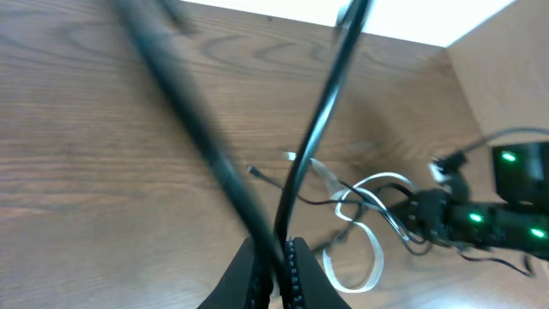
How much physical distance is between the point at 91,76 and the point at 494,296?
2.887 ft

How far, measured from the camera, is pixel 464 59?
0.852m

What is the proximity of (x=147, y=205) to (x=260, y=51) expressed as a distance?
35.0cm

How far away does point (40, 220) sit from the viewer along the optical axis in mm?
316

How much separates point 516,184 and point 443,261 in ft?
1.127

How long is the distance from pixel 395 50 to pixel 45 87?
30.49 inches

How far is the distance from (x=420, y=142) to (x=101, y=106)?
0.660 metres

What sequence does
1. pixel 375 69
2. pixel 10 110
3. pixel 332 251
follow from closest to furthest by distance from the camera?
pixel 10 110, pixel 332 251, pixel 375 69

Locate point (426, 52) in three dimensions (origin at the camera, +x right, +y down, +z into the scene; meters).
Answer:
(0.455, -0.309, 0.837)

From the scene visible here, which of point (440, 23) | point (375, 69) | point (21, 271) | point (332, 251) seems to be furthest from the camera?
point (440, 23)

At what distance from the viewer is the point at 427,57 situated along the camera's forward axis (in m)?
0.830

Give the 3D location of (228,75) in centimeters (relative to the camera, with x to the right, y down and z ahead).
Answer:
(-8.5, -14.0, 49.4)

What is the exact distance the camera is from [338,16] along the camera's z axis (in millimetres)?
641

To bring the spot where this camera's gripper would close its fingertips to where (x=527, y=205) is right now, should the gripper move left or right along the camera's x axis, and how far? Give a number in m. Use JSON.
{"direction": "right", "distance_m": 0.275}

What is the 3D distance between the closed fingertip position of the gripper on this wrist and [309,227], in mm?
382

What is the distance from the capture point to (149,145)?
0.396 meters

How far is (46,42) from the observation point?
15.00 inches

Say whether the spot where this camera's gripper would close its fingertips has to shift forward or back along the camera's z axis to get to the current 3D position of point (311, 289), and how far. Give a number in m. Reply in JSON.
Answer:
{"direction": "back", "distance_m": 0.033}

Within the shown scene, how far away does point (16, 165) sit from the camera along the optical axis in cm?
32.3

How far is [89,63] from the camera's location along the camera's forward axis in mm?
397

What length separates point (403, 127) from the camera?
0.664 m

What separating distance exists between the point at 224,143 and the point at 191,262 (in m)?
0.178

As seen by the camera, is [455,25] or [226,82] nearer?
[226,82]

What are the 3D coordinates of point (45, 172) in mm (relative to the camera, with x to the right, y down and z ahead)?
(-279, 22, 332)

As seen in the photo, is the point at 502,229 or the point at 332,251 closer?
the point at 502,229

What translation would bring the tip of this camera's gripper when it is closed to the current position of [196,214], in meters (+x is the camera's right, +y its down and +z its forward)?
(-0.111, 0.050, 0.298)

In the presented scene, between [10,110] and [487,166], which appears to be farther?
[487,166]
